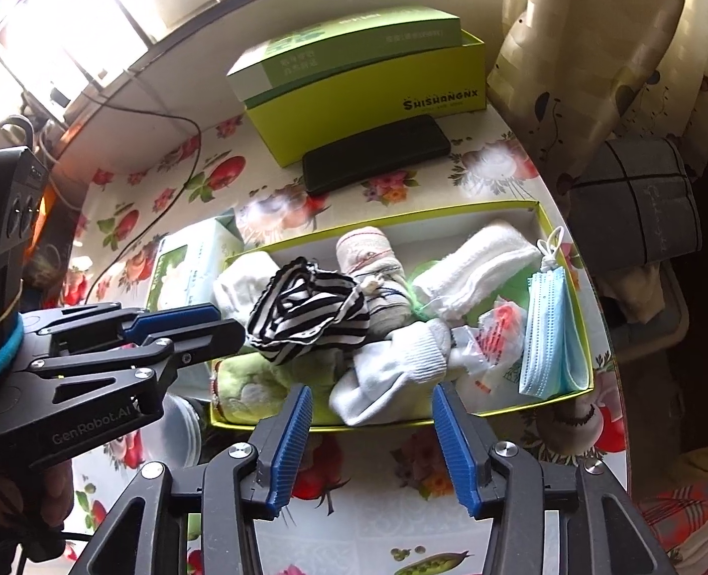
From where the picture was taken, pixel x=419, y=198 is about 28.3 cm away.
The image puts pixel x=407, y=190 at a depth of 29.2 cm.
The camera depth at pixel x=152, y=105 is 39.1 cm.
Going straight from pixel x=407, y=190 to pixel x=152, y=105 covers 48.3 cm.
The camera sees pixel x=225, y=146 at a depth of 44.3 cm.
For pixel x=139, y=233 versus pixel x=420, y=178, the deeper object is pixel x=139, y=233.
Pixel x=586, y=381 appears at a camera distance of 14.9 cm.
